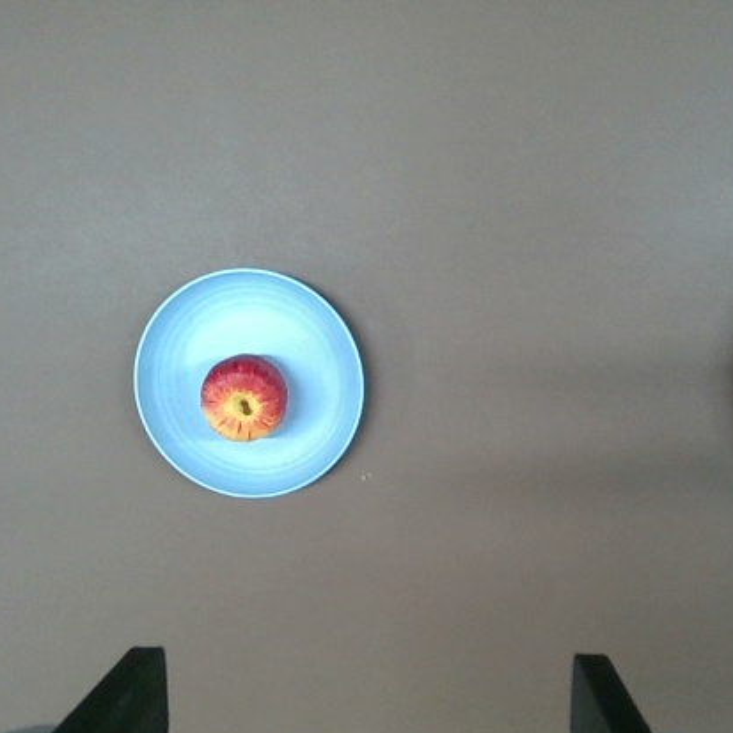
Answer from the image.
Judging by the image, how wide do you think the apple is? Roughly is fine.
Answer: 0.07 metres
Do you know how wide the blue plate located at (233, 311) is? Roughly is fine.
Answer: 0.20 metres
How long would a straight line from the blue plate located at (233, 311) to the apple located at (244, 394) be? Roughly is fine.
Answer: 0.09 metres
